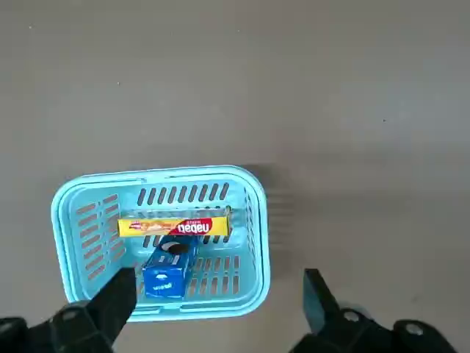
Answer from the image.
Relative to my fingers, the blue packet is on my left.
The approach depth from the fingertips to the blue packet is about 26.8 cm.
